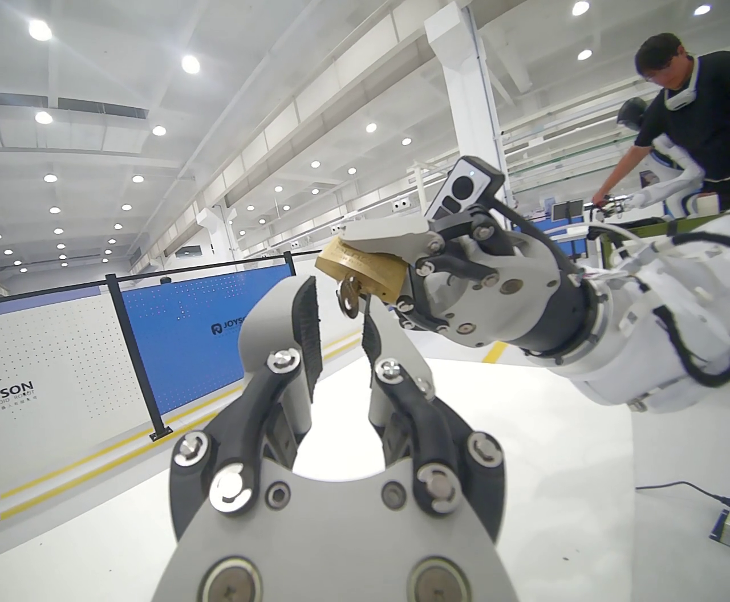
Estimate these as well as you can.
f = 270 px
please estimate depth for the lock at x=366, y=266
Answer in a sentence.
From the viewpoint of this photo, the lock at x=366, y=266 is 139 mm away.
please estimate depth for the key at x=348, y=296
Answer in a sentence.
From the viewpoint of this photo, the key at x=348, y=296 is 137 mm away.
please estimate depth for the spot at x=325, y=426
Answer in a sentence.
From the viewpoint of this photo, the spot at x=325, y=426 is 509 mm away.
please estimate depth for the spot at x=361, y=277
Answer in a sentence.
From the viewpoint of this photo, the spot at x=361, y=277 is 137 mm away.
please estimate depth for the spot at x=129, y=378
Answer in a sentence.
From the viewpoint of this photo, the spot at x=129, y=378 is 1773 mm away.
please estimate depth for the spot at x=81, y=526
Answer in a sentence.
From the viewpoint of this photo, the spot at x=81, y=526 is 350 mm away.
